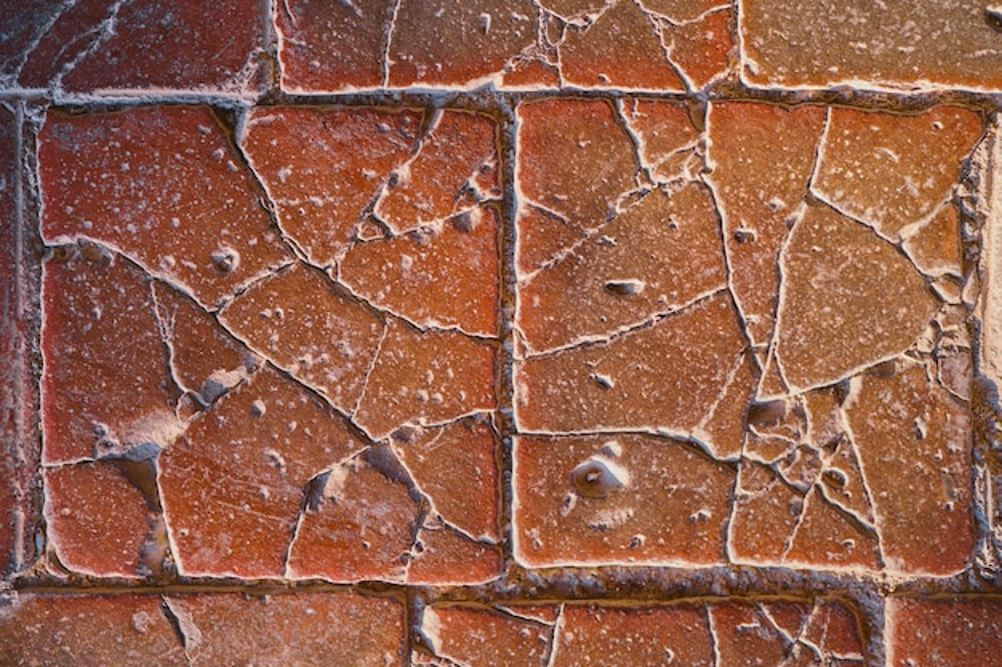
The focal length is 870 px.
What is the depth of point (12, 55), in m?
0.381
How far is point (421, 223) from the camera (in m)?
0.379
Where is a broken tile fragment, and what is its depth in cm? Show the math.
Location: (157, 195)
Opposite edges: (42, 135), (285, 263)
Span in the image = √((285 - 42)² + (263 - 135)²) = 275 px
Physical span ≈ 12.0 cm
Distance from the camera = focal length · physical span / span in the image = 870 · 12.0 / 275 = 38.0 cm
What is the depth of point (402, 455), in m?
0.384
